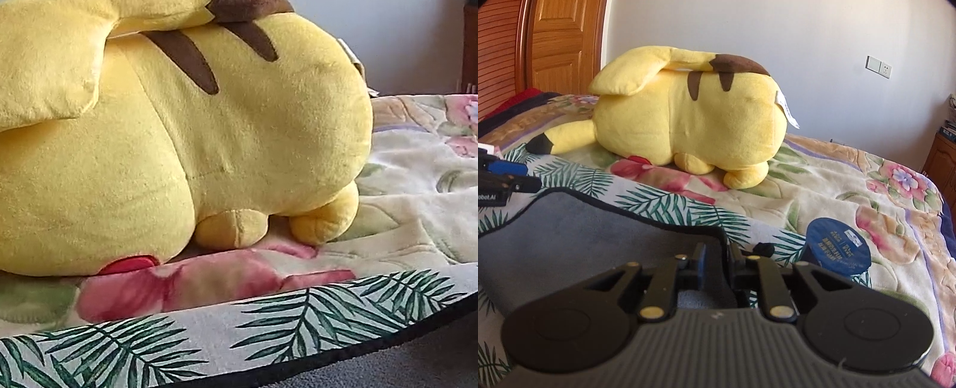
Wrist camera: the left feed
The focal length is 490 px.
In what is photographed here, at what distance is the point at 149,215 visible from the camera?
34.1cm

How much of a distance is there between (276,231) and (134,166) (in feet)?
0.499

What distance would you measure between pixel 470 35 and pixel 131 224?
1.649 m

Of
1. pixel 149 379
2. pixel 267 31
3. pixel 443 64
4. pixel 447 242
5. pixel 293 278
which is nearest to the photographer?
pixel 149 379

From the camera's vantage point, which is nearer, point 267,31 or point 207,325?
point 207,325

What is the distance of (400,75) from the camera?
5.171 ft

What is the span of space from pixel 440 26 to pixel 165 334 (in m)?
1.645

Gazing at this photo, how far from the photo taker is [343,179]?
0.411 meters

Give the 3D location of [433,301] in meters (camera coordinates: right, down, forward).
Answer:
(0.135, 0.066, 0.306)

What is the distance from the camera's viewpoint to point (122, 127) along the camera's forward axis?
1.088 feet

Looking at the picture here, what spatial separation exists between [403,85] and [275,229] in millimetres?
1352

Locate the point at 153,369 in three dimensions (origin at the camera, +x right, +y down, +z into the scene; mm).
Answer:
(-43, 91, 238)

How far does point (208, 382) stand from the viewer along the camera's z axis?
227 millimetres

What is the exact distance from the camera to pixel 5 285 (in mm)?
317

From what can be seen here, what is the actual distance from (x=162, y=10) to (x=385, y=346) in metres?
0.280

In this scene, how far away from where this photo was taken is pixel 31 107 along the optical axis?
27.9 centimetres

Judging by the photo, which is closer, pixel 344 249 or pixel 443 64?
pixel 344 249

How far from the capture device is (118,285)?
33.1cm

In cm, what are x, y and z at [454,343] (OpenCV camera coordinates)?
(13.1, 8.0, 25.8)

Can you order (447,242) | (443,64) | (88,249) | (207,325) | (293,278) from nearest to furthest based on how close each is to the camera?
(207,325) → (88,249) → (293,278) → (447,242) → (443,64)

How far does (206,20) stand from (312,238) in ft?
0.672

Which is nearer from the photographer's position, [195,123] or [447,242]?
[195,123]

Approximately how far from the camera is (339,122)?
390mm
